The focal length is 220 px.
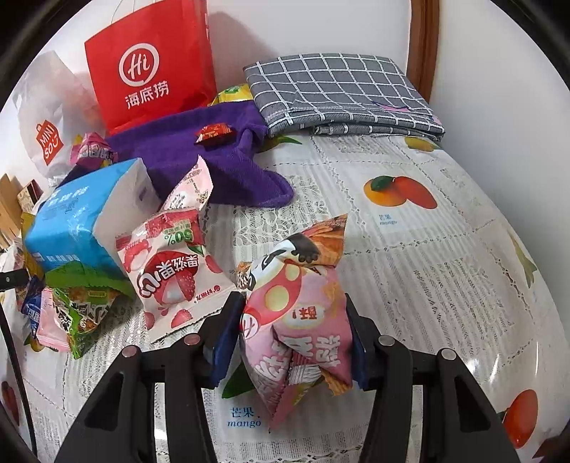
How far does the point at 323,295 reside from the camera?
0.084 m

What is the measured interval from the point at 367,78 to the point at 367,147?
0.724 ft

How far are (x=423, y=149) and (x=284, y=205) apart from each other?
250 mm

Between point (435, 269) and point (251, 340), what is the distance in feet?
0.448

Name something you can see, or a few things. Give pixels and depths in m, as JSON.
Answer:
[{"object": "puffy pink snack bag", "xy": [296, 331], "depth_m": 0.076}, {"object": "fruit-print counter", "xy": [428, 249], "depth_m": 0.147}]

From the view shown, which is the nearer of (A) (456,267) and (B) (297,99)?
(A) (456,267)

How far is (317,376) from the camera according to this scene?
0.075m

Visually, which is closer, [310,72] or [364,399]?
[364,399]

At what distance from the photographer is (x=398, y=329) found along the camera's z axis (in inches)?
4.37

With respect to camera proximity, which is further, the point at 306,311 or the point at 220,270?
the point at 220,270

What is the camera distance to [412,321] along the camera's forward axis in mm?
113

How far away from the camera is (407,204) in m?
0.182

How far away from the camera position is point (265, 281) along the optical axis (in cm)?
8.9

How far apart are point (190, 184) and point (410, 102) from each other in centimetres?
42.2

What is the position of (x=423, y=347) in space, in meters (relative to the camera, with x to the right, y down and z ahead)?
(0.079, 0.062, 0.101)

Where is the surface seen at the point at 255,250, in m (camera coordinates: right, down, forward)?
(-0.024, 0.006, 0.152)

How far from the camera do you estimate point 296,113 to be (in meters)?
0.252

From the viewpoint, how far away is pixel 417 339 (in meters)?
0.105
